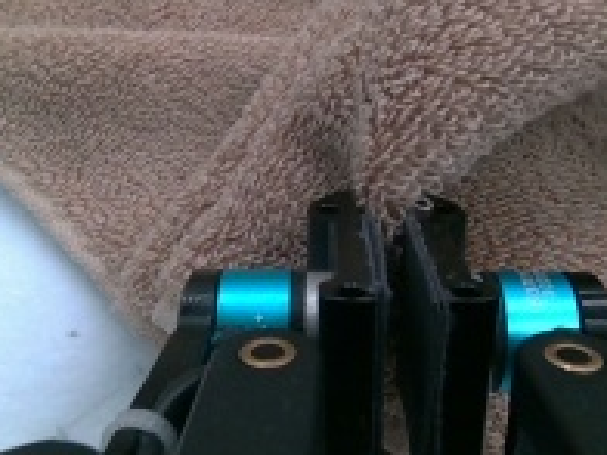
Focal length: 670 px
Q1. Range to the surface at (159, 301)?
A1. Looking through the camera, the surface at (159, 301) is about 13.2 centimetres away.

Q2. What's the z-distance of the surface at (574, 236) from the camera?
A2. The scene depth at the surface at (574, 236) is 12.9 centimetres.

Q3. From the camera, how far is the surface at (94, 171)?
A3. The surface at (94, 171) is at a depth of 16.1 centimetres.

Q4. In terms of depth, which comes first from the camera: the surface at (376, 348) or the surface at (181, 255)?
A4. From the camera's viewpoint, the closer of the surface at (376, 348) and the surface at (181, 255) is the surface at (376, 348).

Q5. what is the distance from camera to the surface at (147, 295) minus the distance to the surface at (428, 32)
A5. The depth of the surface at (147, 295) exceeds that of the surface at (428, 32) by 3.2 centimetres.

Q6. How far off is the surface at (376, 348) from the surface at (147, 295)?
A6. distance from the surface at (147, 295) to the surface at (376, 348) is roughly 7.0 centimetres

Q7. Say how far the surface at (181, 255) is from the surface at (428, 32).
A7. In the real scene, the surface at (181, 255) and the surface at (428, 32) are separated by 6.1 centimetres, point to point.

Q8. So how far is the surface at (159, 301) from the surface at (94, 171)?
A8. The surface at (159, 301) and the surface at (94, 171) are 4.6 centimetres apart.

